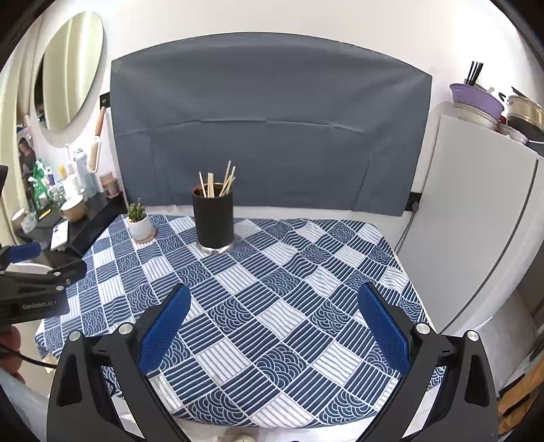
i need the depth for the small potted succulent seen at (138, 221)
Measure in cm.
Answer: 53 cm.
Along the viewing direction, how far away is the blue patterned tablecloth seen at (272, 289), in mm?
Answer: 460 mm.
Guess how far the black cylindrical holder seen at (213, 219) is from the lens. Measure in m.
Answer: 0.50 m.
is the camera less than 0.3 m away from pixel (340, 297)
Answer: No.
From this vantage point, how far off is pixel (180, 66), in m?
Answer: 0.47 m.
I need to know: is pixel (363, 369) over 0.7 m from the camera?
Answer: No.
